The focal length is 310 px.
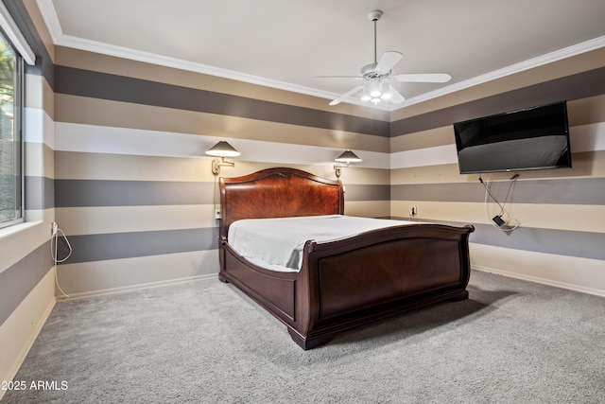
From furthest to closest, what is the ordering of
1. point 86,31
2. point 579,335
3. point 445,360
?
point 86,31 > point 579,335 > point 445,360

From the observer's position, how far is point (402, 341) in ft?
7.20

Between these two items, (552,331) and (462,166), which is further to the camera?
(462,166)

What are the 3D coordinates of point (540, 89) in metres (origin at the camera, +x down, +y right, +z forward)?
(-1.29, 2.73, 3.56)

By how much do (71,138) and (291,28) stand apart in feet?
7.83

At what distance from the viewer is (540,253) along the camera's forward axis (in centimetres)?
357

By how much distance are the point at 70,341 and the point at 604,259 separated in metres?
4.77

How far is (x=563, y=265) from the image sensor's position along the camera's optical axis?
3391mm

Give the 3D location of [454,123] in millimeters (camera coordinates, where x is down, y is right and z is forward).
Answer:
(-1067, 2063, 4219)

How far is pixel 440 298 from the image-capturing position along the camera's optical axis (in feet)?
9.25

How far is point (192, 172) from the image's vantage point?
144 inches

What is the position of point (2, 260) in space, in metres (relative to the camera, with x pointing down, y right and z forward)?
(0.31, -1.57, 1.62)

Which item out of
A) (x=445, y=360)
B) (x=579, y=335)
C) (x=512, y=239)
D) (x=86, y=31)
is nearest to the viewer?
(x=445, y=360)

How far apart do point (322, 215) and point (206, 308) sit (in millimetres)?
2209

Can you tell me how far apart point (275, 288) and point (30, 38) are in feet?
8.45

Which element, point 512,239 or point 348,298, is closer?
point 348,298

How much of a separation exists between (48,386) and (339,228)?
7.41 feet

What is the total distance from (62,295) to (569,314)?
15.2 feet

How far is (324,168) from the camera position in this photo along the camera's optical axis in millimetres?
4672

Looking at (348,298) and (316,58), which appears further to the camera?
(316,58)

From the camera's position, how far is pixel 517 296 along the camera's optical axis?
3107 millimetres

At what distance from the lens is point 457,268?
9.68 ft

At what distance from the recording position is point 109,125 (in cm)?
321
